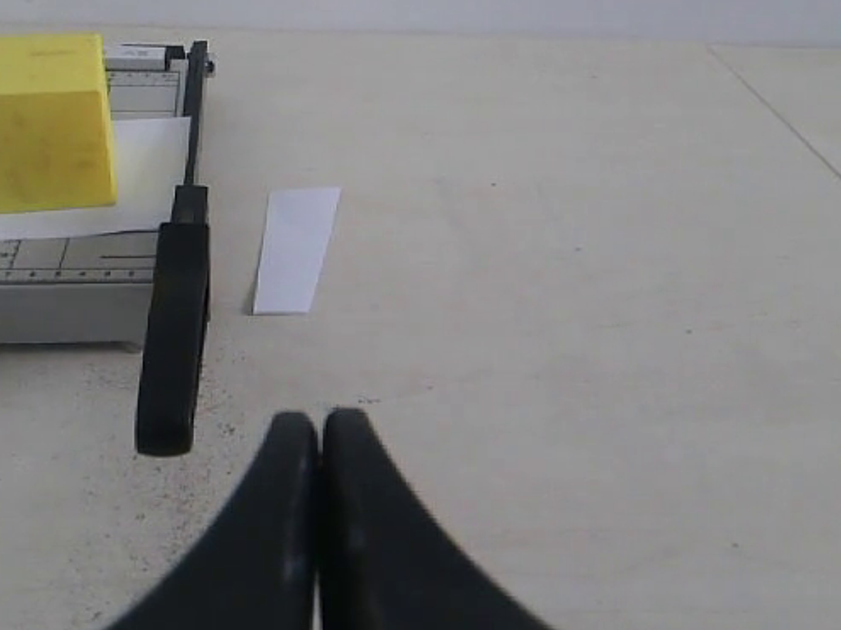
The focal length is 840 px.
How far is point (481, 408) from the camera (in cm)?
35.4
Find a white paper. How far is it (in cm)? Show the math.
Location: (299, 213)
Endpoints: (262, 245), (324, 254)
Apparent size = √((324 − 262)² + (254 − 245)²) = 63 px
Actual size ≈ 3.3 cm
Distance from the camera = focal length × actual size ÷ apparent size = 840 × 3.3 ÷ 63 = 44.0 cm
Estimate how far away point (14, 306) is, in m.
0.350
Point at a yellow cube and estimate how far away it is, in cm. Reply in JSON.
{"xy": [31, 94], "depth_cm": 35.1}
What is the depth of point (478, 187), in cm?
49.0
